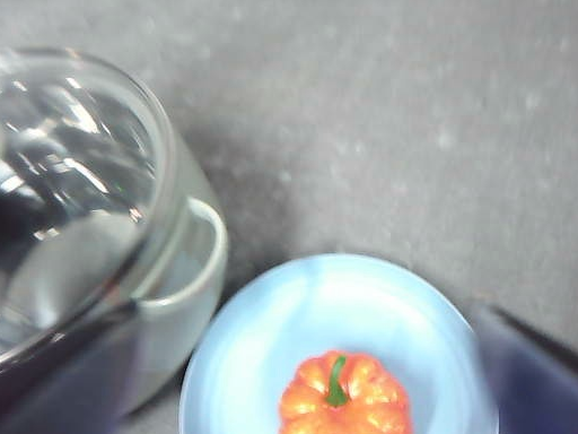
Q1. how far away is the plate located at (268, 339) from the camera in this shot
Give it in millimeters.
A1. Looks like 370 mm.

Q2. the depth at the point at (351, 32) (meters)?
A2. I'd say 0.539 m.

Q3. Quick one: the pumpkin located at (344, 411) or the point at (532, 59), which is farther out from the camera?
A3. The point at (532, 59) is the more distant one.

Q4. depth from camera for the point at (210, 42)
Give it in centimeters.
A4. Approximately 56.4 cm.

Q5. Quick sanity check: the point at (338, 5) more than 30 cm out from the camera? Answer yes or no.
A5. Yes.

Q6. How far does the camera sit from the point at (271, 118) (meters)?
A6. Depth: 0.491 m.

